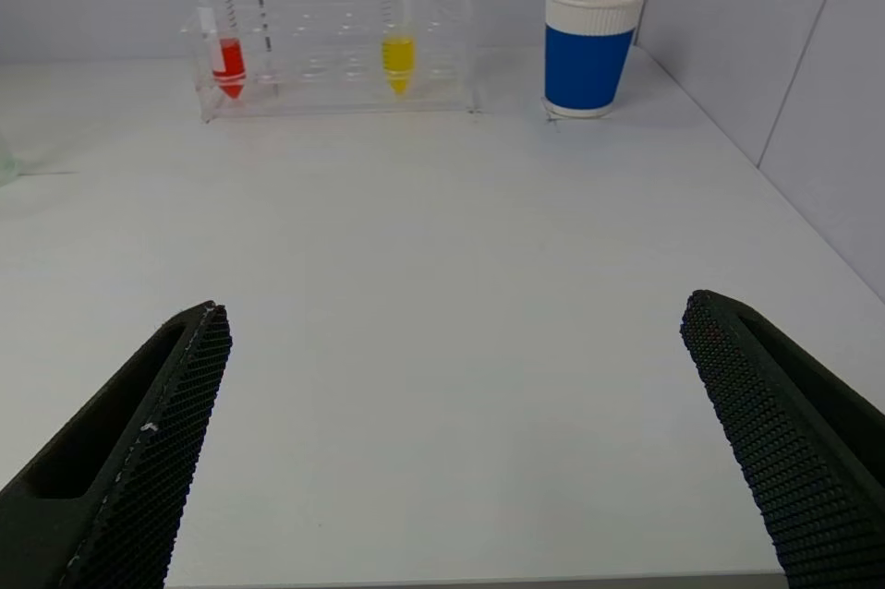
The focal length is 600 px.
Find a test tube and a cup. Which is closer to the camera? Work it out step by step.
Test tube: pixel (403, 49), depth ≈ 49.5 cm
Cup: pixel (592, 42), depth ≈ 45.0 cm
Compare the depths: 45.0 < 49.5
Closer to the camera: cup
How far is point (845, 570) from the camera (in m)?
0.076
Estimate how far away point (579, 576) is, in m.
0.214
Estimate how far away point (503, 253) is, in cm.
36.0
